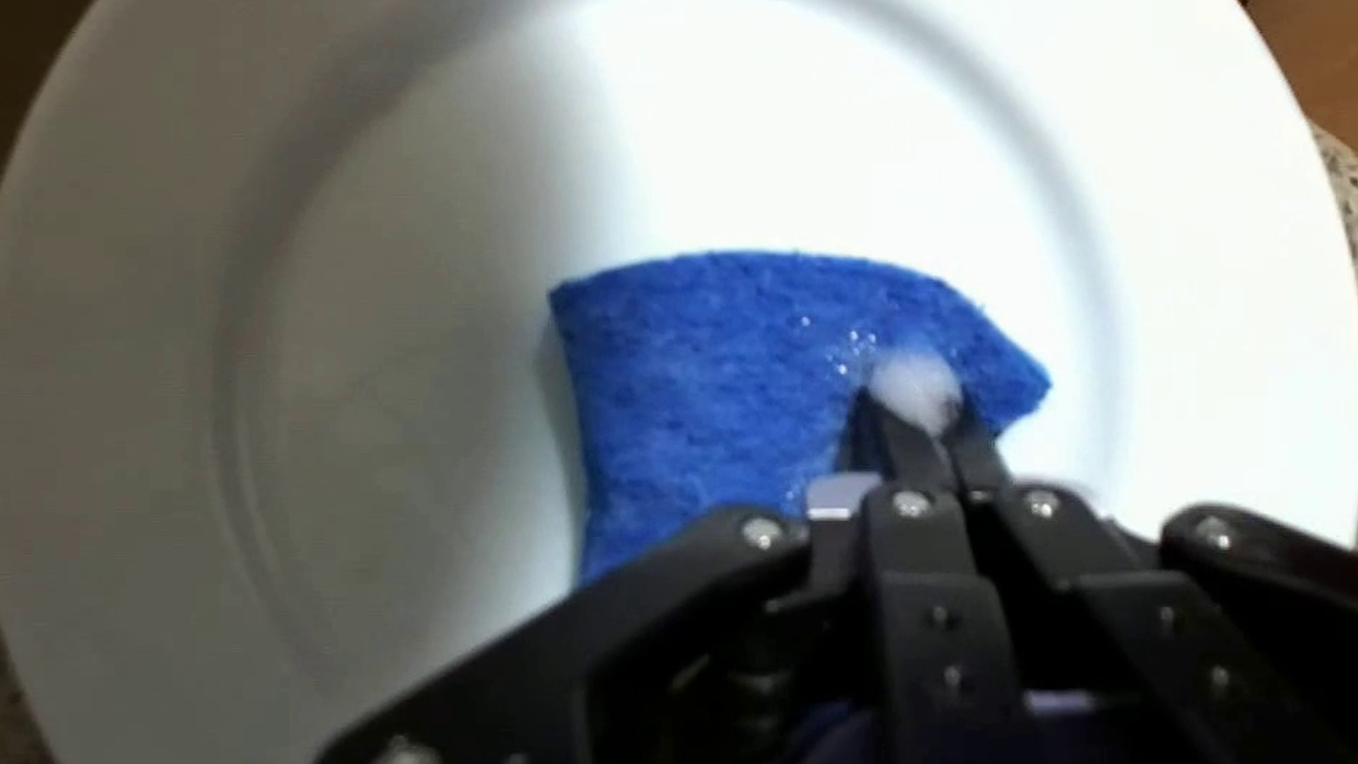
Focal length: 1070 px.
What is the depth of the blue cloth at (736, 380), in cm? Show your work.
Actual size: about 6.7 cm
Opposite edges: (580, 432), (972, 302)
Size in the image = sqrt((972 - 580)^2 + (432 - 302)^2) = 413 px
Depth = focal length * actual size / size in the image = 1070 * 6.7 / 413 = 17.4 cm
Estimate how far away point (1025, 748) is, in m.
0.08
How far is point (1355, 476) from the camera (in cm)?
17.6
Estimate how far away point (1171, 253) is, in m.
0.18
